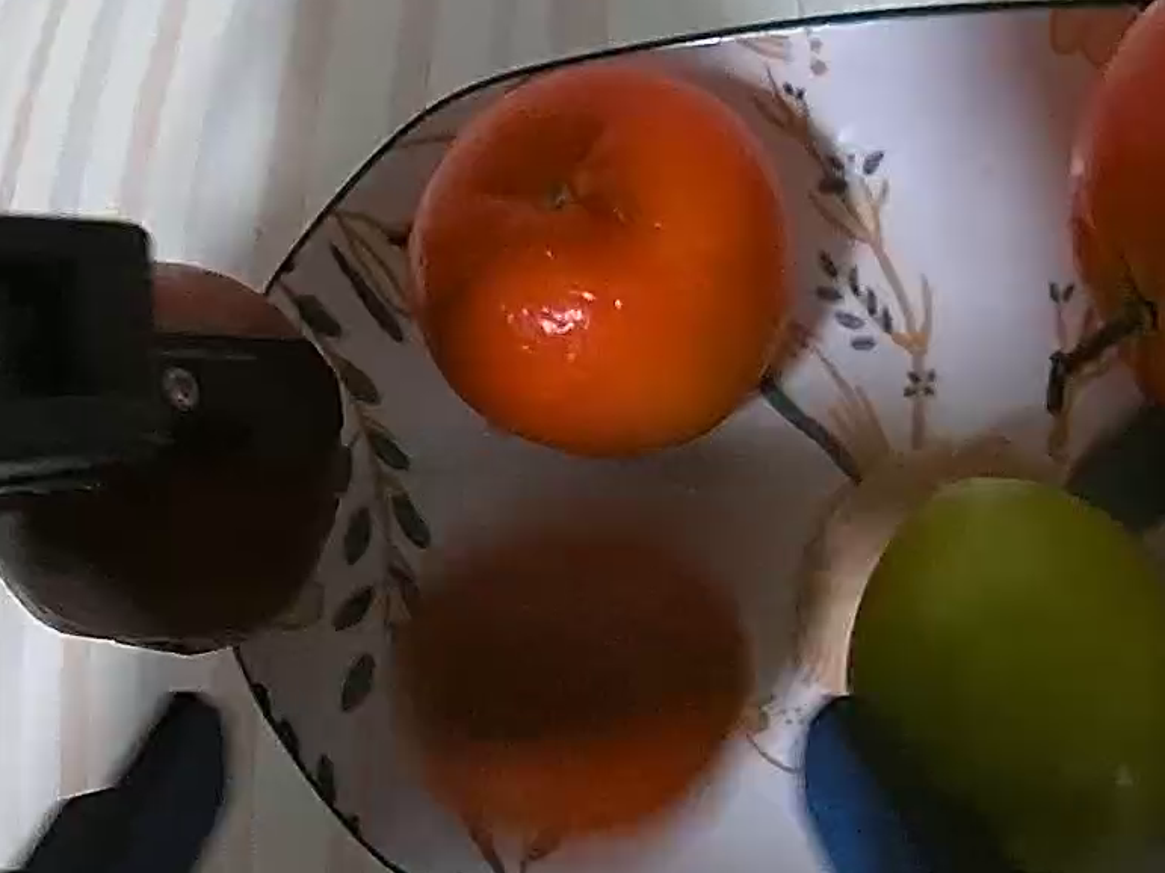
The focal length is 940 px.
1. I'm about to grab the orange located at [596, 242]. How wide is it?
I'd put it at 2.2 inches.
2. Quick one: depth of the orange located at [596, 242]?
Somewhere near 5.0 inches.
